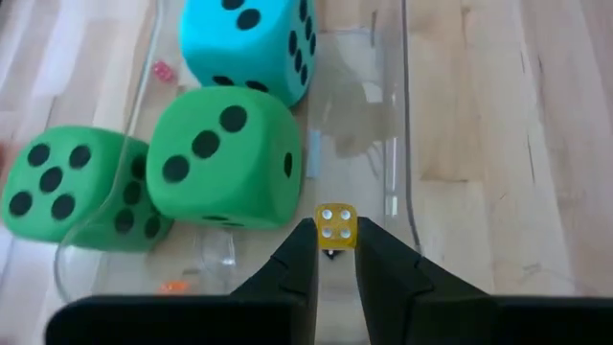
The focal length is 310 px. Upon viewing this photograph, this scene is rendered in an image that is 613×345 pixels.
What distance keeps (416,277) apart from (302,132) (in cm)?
20.5

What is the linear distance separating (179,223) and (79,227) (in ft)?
0.26

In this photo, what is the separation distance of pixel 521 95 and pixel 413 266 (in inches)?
9.16

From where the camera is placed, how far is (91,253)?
26.2 cm

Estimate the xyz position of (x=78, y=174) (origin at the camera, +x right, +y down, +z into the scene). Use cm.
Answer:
(-14.5, 0.0, 19.2)

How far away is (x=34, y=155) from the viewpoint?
203 millimetres

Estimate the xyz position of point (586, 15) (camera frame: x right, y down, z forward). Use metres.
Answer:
(0.222, -0.127, 0.246)

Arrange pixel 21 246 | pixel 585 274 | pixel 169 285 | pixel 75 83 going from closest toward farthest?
pixel 585 274 < pixel 169 285 < pixel 21 246 < pixel 75 83

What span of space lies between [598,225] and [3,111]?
1.786 feet

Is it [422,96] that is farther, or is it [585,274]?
[422,96]

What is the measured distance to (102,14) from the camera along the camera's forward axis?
35.0 centimetres

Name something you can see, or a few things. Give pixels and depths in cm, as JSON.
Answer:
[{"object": "teal die", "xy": [251, 43], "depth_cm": 19.3}, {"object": "green die", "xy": [222, 157], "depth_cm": 17.0}, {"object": "tiny yellow die", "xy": [336, 227], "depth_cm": 10.5}]

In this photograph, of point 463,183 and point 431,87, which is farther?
point 431,87

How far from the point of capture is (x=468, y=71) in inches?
9.84

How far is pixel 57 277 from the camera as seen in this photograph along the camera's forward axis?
0.26 m

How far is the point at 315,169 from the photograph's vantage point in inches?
9.77

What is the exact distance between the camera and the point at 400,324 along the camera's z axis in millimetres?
64

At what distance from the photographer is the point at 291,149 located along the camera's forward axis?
0.21 meters
